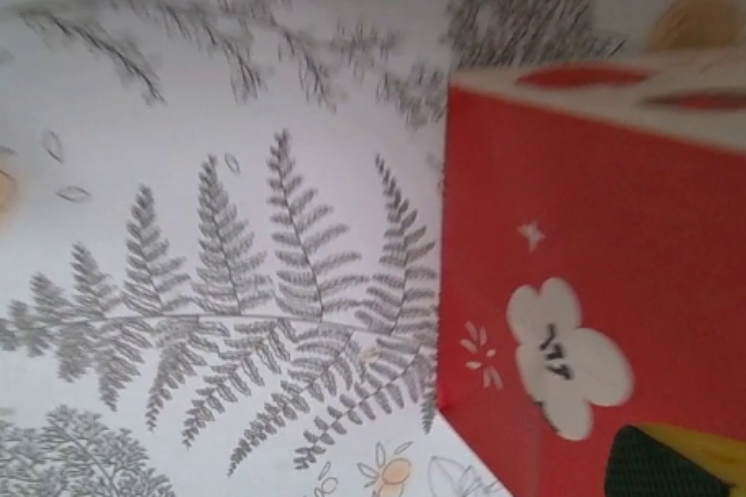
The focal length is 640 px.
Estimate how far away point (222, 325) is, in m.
0.176
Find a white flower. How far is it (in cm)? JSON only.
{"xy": [574, 369], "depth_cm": 14.0}
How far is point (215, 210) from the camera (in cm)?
16.5
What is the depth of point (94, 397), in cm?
16.9
